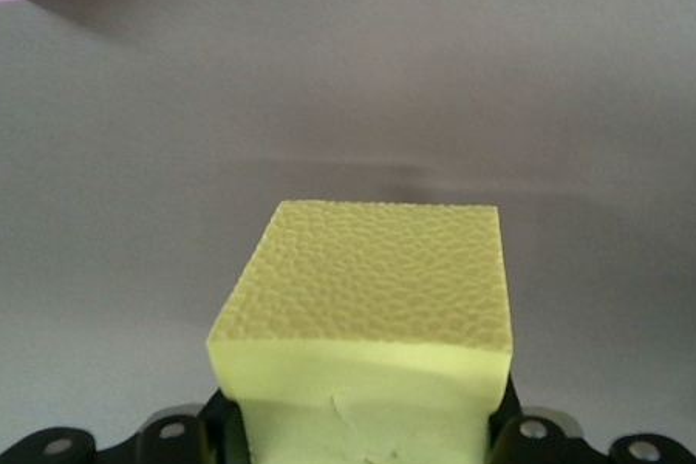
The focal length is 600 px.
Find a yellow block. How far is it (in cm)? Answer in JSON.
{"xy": [361, 342], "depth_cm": 11.5}
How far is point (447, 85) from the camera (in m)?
0.204
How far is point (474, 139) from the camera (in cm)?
21.0
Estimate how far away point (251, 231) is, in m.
0.228
